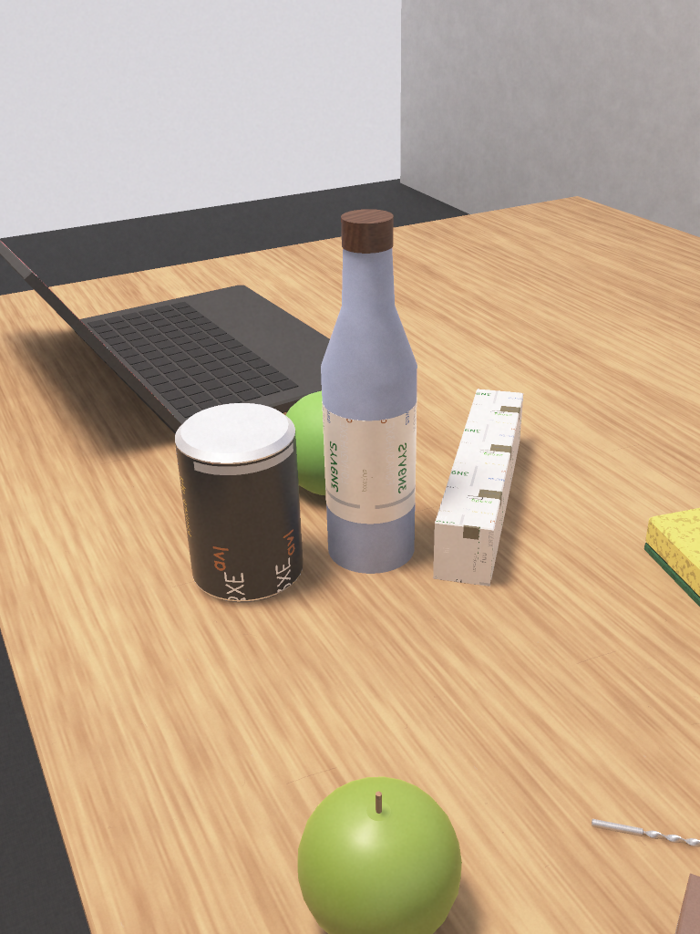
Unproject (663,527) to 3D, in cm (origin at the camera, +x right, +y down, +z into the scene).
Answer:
(20.7, 4.0, 61.9)

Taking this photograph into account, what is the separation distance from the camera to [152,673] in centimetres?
54.9

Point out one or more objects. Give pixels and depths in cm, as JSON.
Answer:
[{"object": "box", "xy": [478, 490], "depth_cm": 63.0}, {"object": "bottle", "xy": [369, 408], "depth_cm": 56.6}]

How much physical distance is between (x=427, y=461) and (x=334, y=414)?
19.2 centimetres

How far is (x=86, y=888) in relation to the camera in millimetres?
428

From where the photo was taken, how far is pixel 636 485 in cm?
71.7

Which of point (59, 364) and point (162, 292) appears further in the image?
point (162, 292)

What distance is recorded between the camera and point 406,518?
0.618 meters

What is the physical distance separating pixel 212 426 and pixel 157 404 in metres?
0.199

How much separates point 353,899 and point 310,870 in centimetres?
2.3

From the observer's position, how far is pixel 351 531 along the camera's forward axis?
61.4cm

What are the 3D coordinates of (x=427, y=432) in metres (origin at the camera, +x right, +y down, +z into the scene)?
(0.065, -0.029, 0.797)

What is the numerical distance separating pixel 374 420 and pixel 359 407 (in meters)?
0.012

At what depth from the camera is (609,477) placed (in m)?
0.728

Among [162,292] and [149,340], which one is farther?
[162,292]

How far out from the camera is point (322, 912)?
0.376m

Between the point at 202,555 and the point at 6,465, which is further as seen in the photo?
the point at 6,465

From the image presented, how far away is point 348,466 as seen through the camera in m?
0.590
